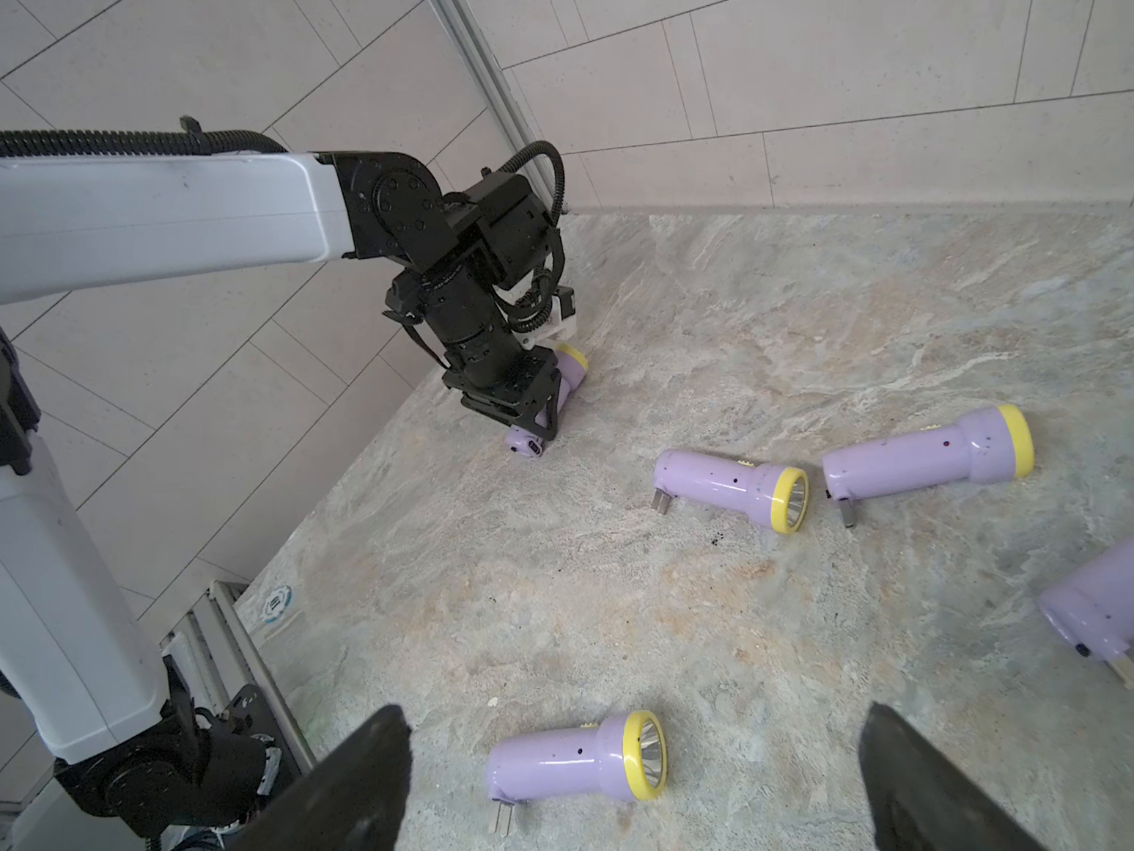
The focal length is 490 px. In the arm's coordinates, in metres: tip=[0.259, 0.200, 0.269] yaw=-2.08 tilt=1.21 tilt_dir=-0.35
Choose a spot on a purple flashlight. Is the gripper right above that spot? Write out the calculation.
Purple flashlight: at (983, 450)
Where the gripper would land: (808, 842)
Offset right in the image ≈ 0.155 m
Offset up in the image ≈ 0.179 m
Image right, in the arm's axes = (cos(yaw), sin(yaw)) = (cos(-2.08), sin(-2.08)) = (-0.487, -0.873)
Image up, in the arm's axes = (-sin(yaw), cos(yaw)) = (0.873, -0.487)
Move = offset right * image right + offset up * image up = 0.155 * (-0.487, -0.873) + 0.179 * (0.873, -0.487) = (0.081, -0.222) m
New position = tip + move = (0.259, 0.200) + (0.081, -0.222) = (0.340, -0.022) m
Distance to move = sqrt(0.081^2 + (-0.222)^2) = 0.236 m
Lined up (within 0.02 m)? 0.236 >= 0.02, so no
